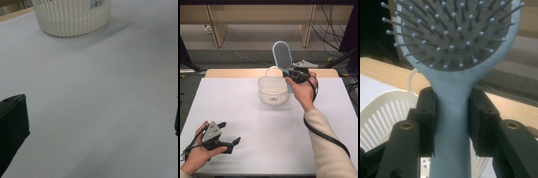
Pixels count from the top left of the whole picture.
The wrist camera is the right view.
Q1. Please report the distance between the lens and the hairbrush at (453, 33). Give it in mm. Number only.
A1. 84

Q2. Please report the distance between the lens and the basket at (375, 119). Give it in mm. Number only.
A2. 223

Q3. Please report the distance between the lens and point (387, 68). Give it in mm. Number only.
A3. 482

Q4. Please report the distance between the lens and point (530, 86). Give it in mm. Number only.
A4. 1446

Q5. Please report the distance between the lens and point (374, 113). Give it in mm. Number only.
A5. 217

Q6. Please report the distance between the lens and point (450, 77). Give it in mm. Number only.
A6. 90

